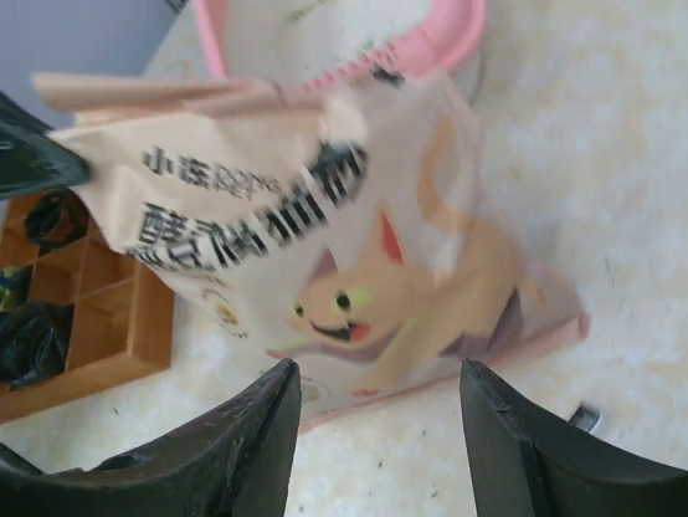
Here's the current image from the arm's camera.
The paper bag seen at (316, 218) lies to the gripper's left.
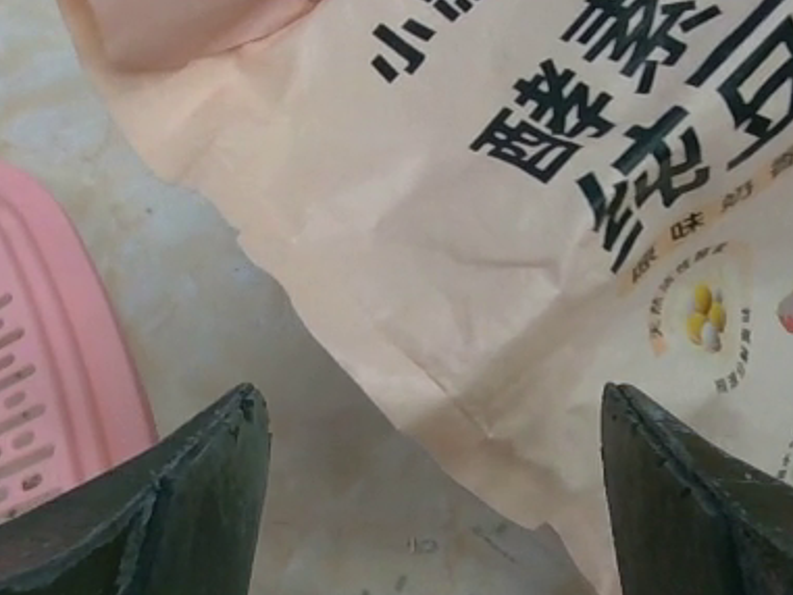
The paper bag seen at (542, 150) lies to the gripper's right.
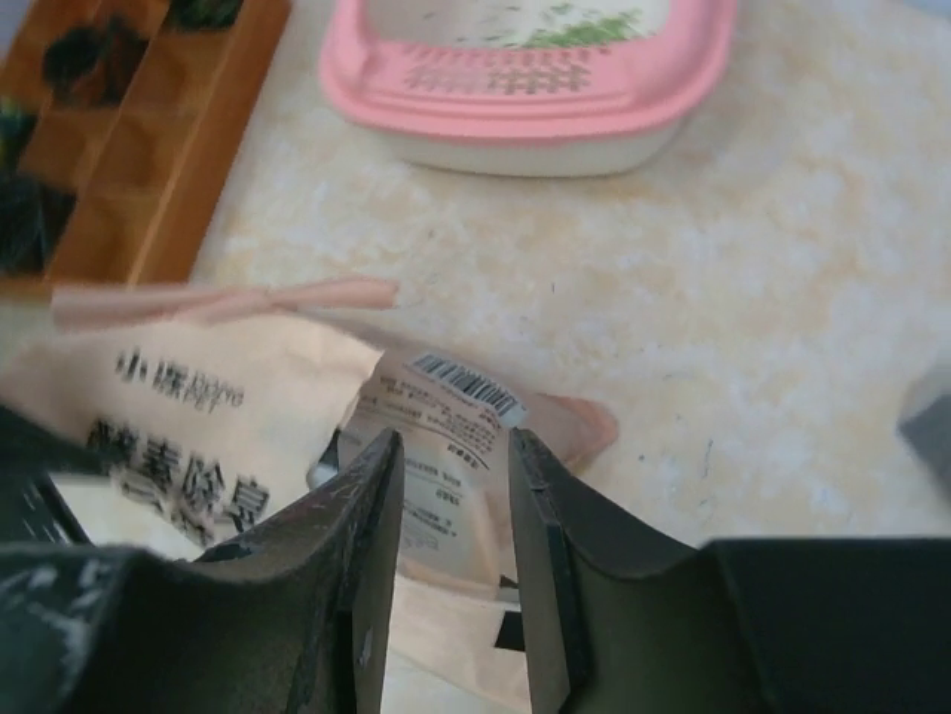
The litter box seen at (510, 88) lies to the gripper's right.
